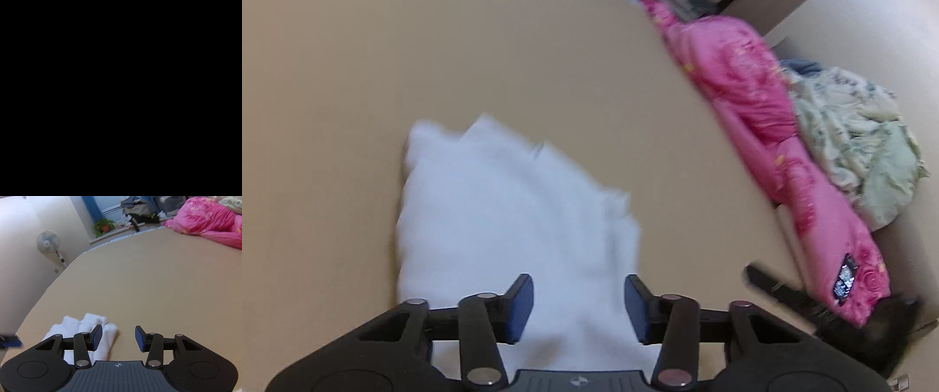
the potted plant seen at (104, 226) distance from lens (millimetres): 2142
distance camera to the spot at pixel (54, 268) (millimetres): 2100
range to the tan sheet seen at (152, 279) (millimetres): 456
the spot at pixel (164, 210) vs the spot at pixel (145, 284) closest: spot at pixel (145, 284)
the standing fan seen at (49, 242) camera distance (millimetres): 1701
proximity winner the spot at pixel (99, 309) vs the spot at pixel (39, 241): spot at pixel (99, 309)
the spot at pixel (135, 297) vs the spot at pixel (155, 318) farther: spot at pixel (135, 297)
